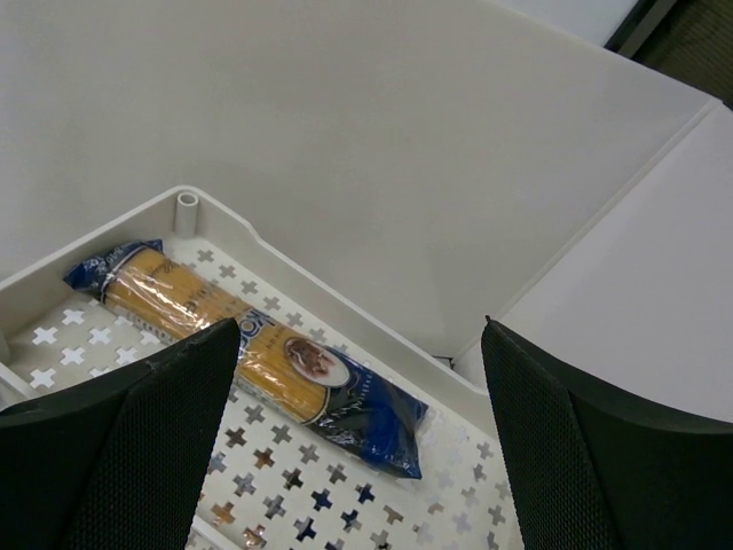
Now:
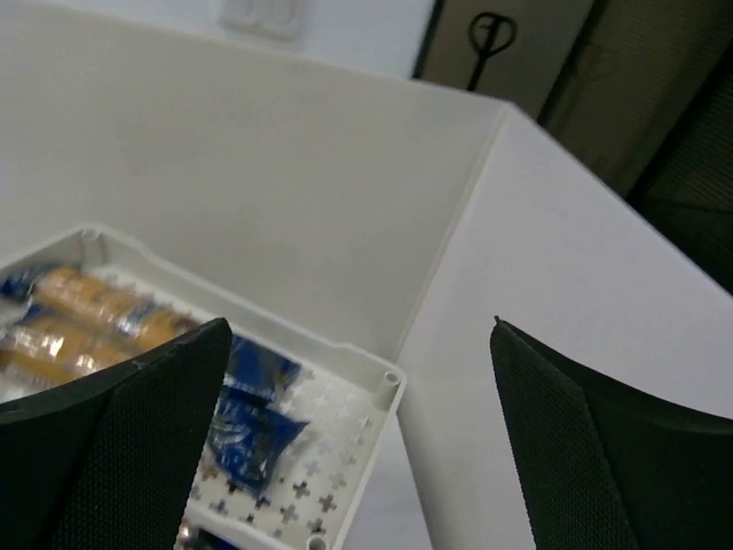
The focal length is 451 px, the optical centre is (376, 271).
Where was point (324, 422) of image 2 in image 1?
[459, 486]
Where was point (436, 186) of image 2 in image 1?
[588, 183]
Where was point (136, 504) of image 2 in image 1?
on the gripper
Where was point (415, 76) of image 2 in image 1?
[612, 47]
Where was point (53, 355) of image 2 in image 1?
hidden
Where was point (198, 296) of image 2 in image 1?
[312, 298]
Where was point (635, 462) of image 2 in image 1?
on the gripper
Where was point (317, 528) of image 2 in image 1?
out of view
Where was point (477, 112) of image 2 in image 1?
[676, 103]
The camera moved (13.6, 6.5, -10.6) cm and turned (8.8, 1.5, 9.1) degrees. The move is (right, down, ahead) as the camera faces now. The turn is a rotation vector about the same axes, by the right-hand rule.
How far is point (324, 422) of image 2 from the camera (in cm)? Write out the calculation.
Same point in image 1: (459, 486)
Lens distortion: small
Corrected for the turn = (459, 486) rotated by (-8.8, -1.5, -9.1) degrees = (495, 560)
Shift in x = 495 - 324 = 171 px
Pixels from centre = 495 - 376 = 119 px
Depth = (focal length × move right - pixels from centre × move ahead) / shift = (451 × 13.6 - 119 × (-10.6)) / 171 = (6133.6 - (-1261.4)) / 171 = 7395 / 171 = 43.2 cm
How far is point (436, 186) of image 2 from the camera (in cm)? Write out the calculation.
Same point in image 1: (588, 183)
Lens distortion: small
Corrected for the turn = (588, 183) rotated by (-8.8, -1.5, -9.1) degrees = (559, 223)
Shift in x = 559 - 436 = 123 px
Pixels from centre = 559 - 376 = 183 px
Depth = (focal length × move right - pixels from centre × move ahead) / shift = (451 × 13.6 - 183 × (-10.6)) / 123 = (6133.6 - (-1939.8)) / 123 = 8073.4 / 123 = 65.6 cm
